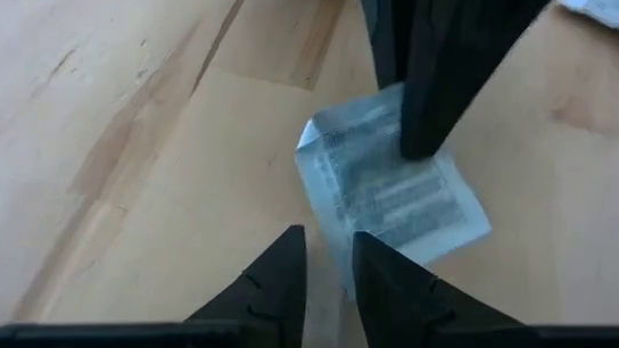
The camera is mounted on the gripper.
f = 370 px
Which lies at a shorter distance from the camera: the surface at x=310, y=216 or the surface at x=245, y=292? the surface at x=245, y=292
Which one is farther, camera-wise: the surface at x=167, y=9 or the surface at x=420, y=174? the surface at x=167, y=9
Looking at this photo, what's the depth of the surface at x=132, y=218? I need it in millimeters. about 111 millimeters
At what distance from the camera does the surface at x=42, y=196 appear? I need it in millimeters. about 113 millimeters
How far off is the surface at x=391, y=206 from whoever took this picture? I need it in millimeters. about 115 millimeters
